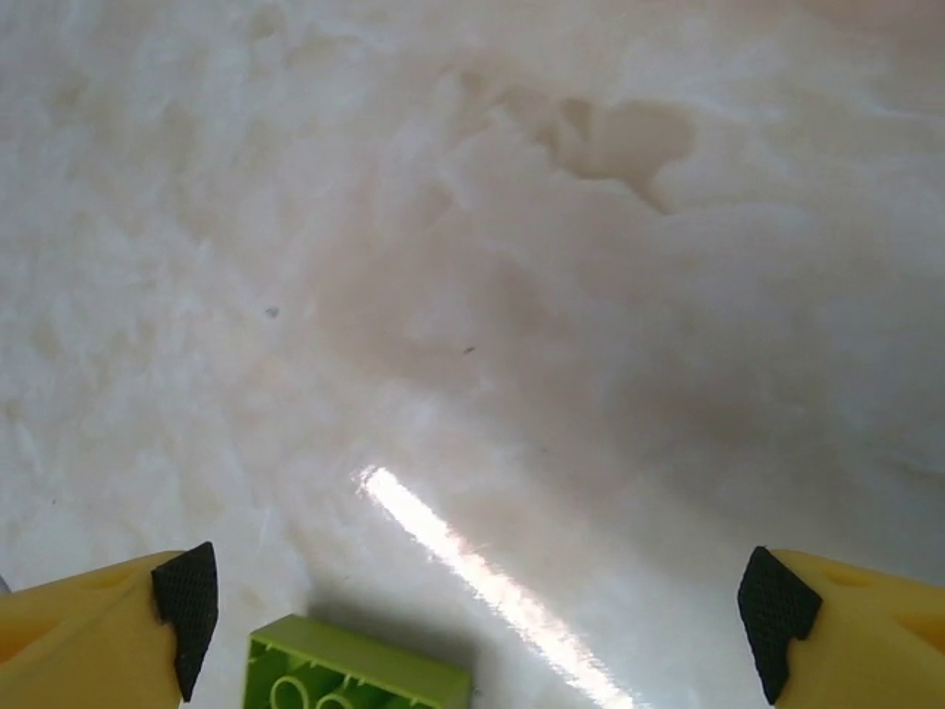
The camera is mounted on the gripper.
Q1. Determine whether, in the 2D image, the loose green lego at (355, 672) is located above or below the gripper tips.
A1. below

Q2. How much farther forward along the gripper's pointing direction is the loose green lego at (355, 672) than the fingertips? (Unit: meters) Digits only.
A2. 0.035

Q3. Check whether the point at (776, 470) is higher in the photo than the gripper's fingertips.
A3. yes

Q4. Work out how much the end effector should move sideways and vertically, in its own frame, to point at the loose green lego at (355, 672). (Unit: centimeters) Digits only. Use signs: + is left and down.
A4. [3.2, 7.1]

